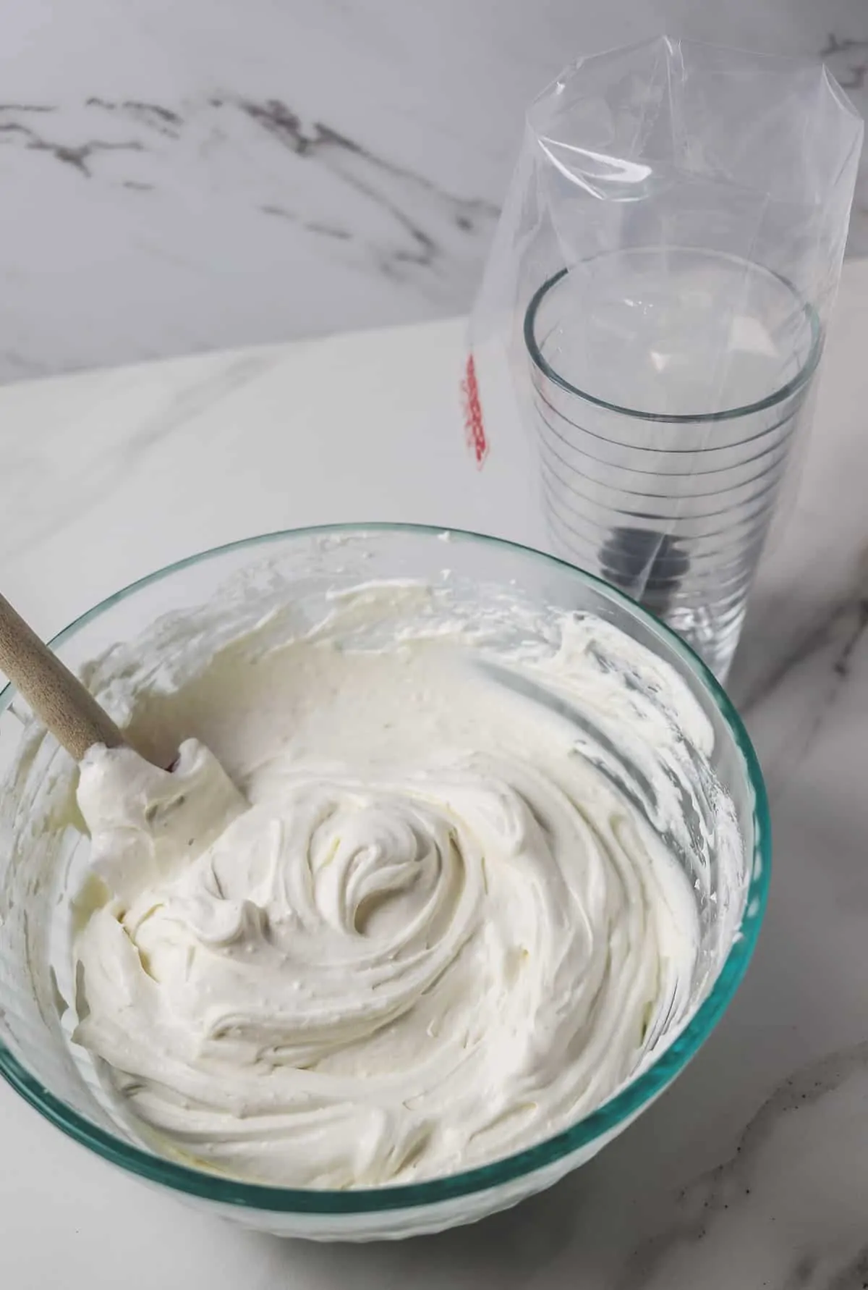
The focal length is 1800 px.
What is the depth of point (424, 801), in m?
0.547
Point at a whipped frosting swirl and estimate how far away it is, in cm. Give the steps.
Position in the image: (373, 918)
Endpoints: (84, 986), (672, 862)
Apparent size = √((672 - 84)² + (986 - 862)²) = 601 px
Actual size ≈ 17.0 cm
Depth = focal length · actual size / apparent size = 1800 · 17.0 / 601 = 50.9 cm
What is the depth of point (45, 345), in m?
0.713
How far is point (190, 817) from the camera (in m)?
0.526
